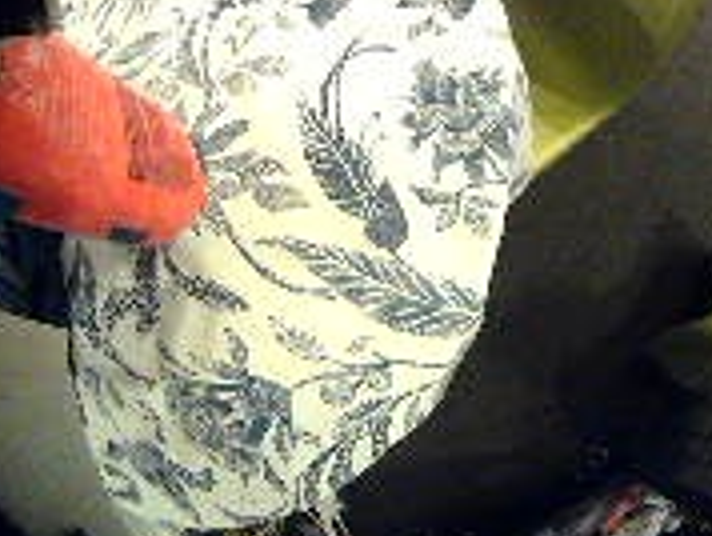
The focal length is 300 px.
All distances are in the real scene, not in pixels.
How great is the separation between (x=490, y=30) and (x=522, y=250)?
2.851ft

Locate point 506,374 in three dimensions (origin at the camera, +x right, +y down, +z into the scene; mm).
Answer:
(438, 361, 913)

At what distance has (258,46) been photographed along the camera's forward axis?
165mm

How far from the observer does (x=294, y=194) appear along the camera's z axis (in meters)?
0.17

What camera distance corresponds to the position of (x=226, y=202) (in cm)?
17.2

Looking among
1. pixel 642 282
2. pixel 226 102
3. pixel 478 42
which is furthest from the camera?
pixel 642 282

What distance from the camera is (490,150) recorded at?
0.15 meters

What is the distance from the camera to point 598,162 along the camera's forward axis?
2.707ft

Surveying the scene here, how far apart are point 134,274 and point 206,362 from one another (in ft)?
0.24

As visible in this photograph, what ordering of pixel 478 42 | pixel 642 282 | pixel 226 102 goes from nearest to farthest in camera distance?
pixel 478 42, pixel 226 102, pixel 642 282

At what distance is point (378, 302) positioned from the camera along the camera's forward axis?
163mm

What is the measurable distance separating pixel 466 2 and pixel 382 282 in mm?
193

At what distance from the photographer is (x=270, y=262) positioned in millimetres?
170

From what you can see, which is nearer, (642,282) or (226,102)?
(226,102)

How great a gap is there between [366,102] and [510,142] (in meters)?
0.09

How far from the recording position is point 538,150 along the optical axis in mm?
417

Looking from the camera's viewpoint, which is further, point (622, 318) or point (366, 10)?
point (622, 318)

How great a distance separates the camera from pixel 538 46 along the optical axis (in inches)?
15.35

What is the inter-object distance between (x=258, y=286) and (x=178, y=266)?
5.6cm

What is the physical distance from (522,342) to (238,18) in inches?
40.90

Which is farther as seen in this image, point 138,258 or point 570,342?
point 570,342

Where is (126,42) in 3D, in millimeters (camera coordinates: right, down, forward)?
(-225, -174, 186)

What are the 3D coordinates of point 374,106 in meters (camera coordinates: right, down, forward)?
(0.009, -0.091, 0.156)
